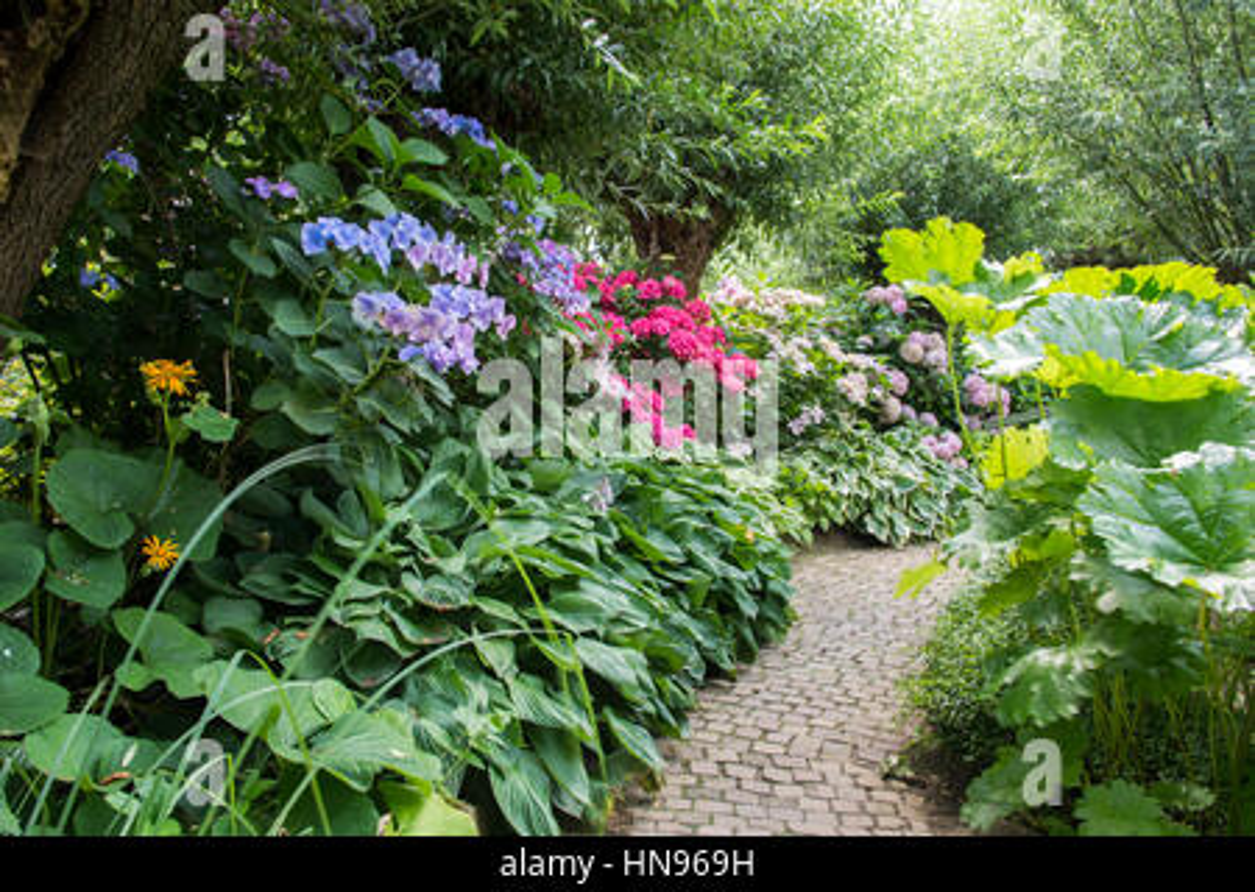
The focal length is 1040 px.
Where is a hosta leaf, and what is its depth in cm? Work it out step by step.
Location: (372, 748)
Edge pixels: (313, 742), (439, 759)
Size in the image = √((439 − 313)² + (759 − 742)²) = 127 px
True size ≈ 22.2 cm
Depth = focal length × true size / size in the image = 1040 × 22.2 / 127 = 181.8 cm
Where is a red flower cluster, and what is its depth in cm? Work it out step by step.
Location: (656, 335)
Edge pixels: (587, 263), (734, 391)
Size in the image = √((734 − 587)² + (391 − 263)²) = 195 px
True size ≈ 80.8 cm
Depth = focal length × true size / size in the image = 1040 × 80.8 / 195 = 430.9 cm
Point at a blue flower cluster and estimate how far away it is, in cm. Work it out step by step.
Location: (391, 241)
Edge pixels: (302, 227), (489, 266)
Size in the image = √((489 − 302)² + (266 − 227)²) = 191 px
True size ≈ 41.0 cm
Depth = focal length × true size / size in the image = 1040 × 41.0 / 191 = 223.2 cm
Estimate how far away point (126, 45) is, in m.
1.967
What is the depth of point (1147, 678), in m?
1.943
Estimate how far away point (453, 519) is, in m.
2.412
